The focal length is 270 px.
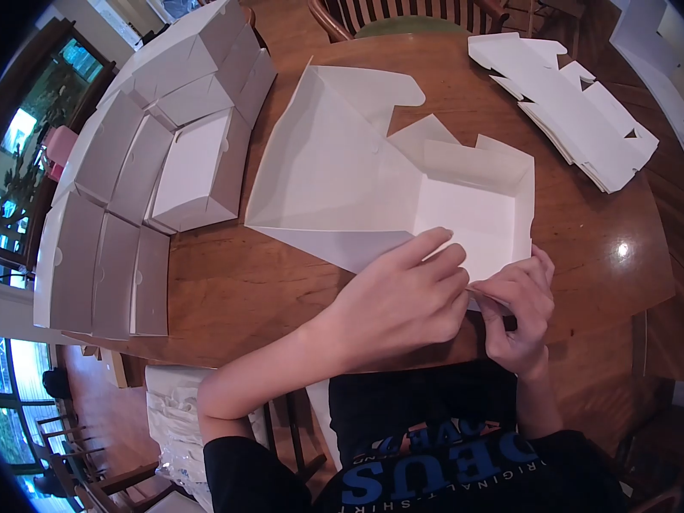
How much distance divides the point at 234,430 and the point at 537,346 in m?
0.315

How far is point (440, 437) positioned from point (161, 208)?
494 mm

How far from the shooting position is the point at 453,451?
0.223 meters

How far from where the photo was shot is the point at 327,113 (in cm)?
20.7

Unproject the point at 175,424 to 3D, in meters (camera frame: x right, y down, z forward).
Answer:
(-0.452, 0.434, 0.487)

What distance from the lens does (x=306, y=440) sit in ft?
2.925

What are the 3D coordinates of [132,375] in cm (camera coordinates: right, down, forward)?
(-122.5, 66.2, 104.8)

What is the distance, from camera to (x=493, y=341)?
192 millimetres

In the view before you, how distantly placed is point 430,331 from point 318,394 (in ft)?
1.491

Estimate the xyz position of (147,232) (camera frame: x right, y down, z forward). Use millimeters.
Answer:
(-301, -40, 327)

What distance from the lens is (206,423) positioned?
0.757 feet

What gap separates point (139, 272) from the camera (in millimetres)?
300

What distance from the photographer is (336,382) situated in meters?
0.483

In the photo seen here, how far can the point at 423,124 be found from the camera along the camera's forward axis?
0.236 meters

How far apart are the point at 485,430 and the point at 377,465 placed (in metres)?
0.152

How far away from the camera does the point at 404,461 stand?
0.753ft
